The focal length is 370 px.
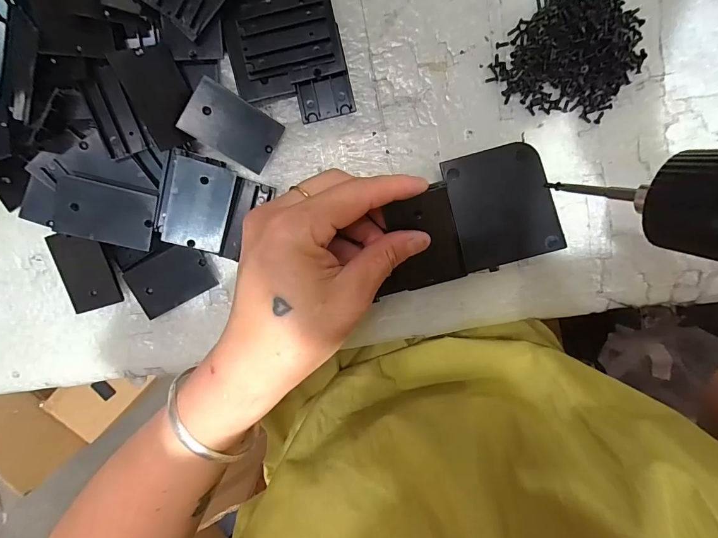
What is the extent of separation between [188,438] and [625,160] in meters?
0.31

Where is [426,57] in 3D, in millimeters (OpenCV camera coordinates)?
(43, -136, 234)

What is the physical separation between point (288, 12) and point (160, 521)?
300 millimetres

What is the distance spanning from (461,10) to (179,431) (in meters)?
0.29

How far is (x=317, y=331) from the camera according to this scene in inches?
6.52

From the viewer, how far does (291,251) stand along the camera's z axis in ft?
0.51

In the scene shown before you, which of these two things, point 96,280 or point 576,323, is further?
point 576,323

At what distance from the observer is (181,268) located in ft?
0.80

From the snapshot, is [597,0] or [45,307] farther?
[45,307]

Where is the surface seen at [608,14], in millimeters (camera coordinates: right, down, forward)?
(151, -154, 222)

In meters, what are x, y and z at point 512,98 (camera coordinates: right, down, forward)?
(0.099, -0.111, 0.238)

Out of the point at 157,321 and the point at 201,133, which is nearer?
the point at 201,133

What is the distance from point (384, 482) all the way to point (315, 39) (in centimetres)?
24.8

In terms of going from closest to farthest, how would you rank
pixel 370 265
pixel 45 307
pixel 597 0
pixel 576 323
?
pixel 370 265
pixel 597 0
pixel 45 307
pixel 576 323

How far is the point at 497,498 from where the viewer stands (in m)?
0.15

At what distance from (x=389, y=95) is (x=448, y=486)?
22.4 centimetres

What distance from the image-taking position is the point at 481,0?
23.1cm

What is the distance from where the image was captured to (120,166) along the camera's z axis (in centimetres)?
22.2

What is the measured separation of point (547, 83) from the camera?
0.23 m

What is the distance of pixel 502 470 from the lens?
0.17m

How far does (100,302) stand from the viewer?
9.84 inches

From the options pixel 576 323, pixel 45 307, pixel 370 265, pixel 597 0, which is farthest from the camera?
pixel 576 323

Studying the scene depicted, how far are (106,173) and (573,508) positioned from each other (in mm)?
289
